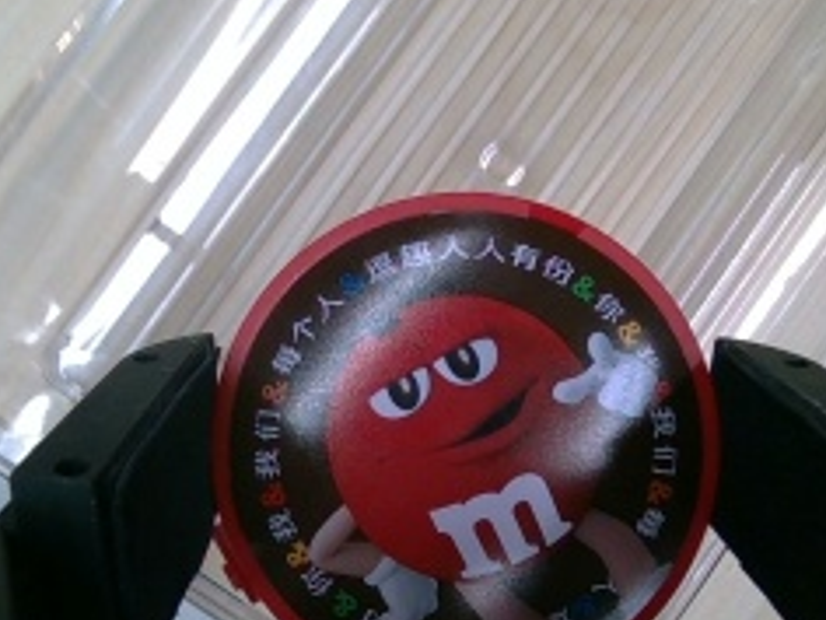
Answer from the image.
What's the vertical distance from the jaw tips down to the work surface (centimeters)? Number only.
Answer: 11.3
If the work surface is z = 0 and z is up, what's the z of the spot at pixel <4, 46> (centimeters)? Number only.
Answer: 0.0
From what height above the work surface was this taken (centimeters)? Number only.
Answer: 22.4
